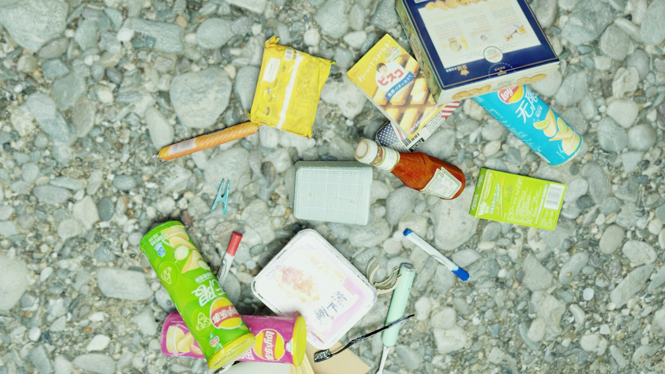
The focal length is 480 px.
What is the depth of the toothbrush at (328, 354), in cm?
80.8
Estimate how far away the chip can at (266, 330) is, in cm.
72.4
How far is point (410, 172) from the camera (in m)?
0.69
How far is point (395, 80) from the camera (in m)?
0.70
